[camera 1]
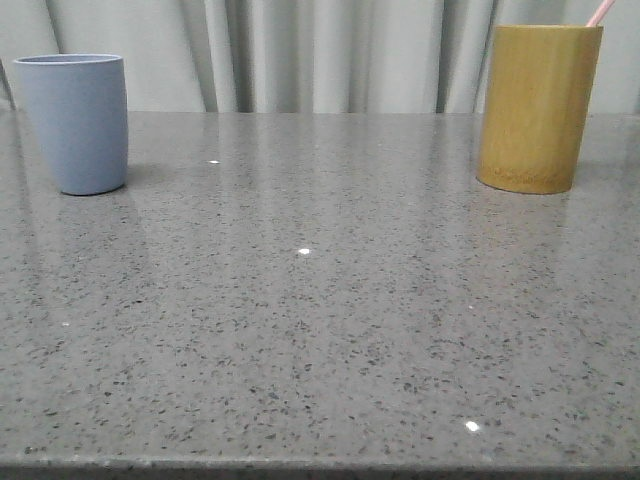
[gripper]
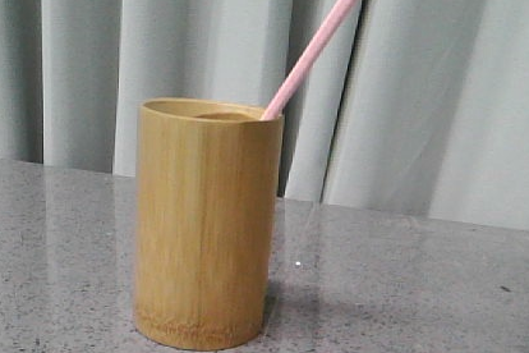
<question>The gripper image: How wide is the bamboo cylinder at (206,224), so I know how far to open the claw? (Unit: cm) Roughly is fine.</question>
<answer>roughly 7 cm</answer>
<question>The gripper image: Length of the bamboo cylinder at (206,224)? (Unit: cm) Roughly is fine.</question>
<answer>roughly 15 cm</answer>
